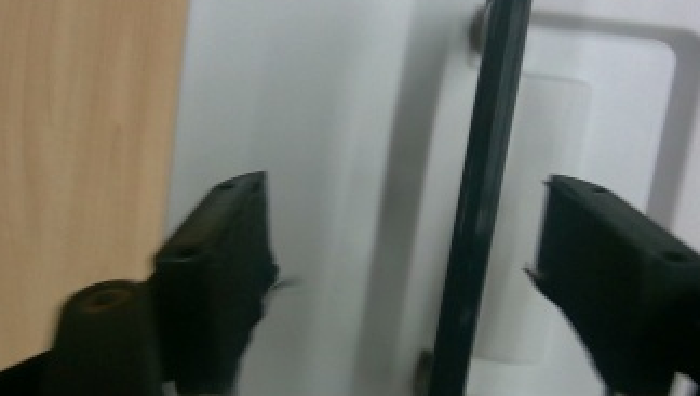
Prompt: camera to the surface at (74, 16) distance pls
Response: About 11.7 in from the camera.

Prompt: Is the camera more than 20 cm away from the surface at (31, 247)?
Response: Yes

